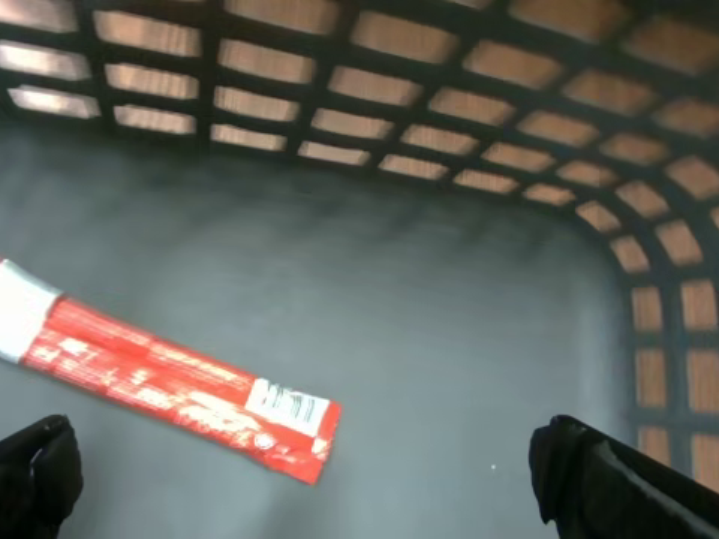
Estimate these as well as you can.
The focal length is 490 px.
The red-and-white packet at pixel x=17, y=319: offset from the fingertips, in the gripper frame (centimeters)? left by 11.3, then down by 2.6, then forward by 8.7
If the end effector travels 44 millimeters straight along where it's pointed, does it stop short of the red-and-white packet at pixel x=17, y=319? yep
